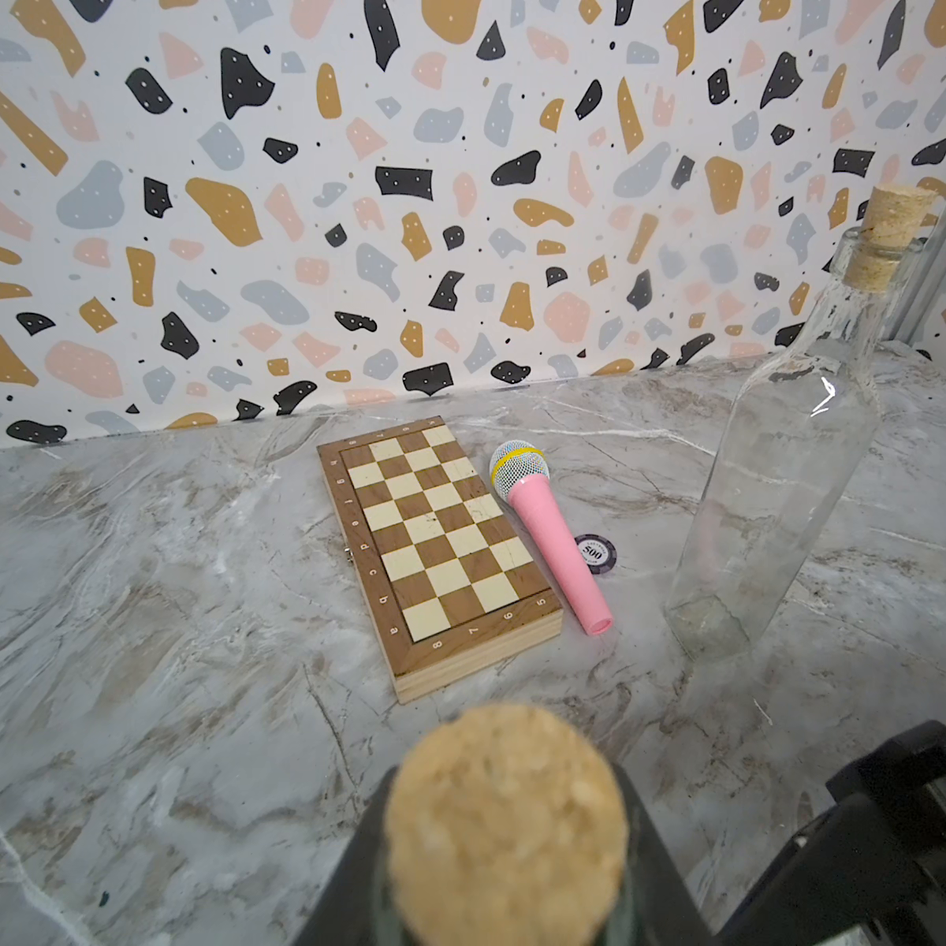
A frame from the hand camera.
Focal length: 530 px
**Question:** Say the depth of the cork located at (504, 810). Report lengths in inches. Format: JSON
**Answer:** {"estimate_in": 2.8}

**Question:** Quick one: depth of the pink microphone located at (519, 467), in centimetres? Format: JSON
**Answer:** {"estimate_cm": 44.1}

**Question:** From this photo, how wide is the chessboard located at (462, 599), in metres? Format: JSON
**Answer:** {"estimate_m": 0.119}

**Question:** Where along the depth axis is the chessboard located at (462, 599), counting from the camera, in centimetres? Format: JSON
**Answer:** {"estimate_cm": 36.5}

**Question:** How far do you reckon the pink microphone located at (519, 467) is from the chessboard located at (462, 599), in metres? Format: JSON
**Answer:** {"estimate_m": 0.123}

